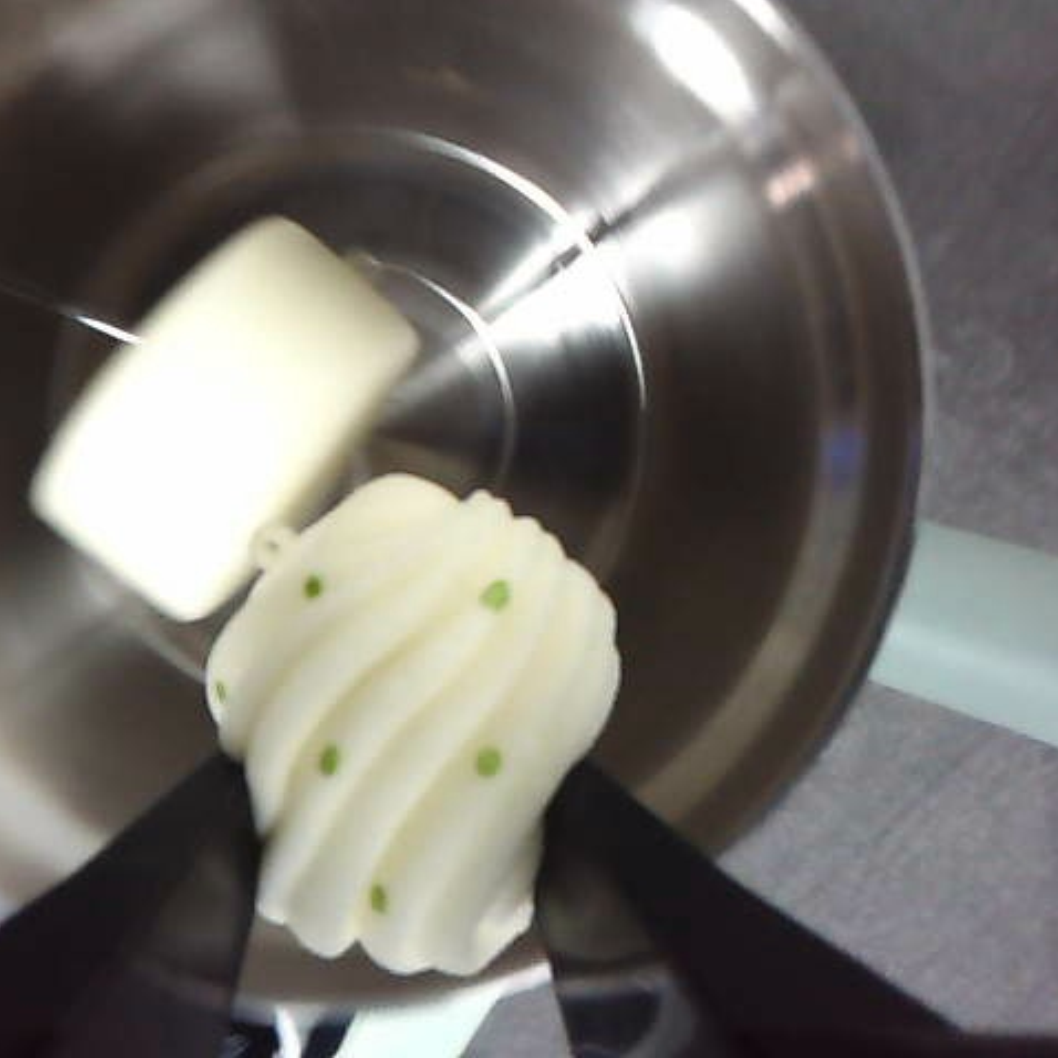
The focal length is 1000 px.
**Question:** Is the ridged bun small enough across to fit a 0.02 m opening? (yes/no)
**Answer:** no

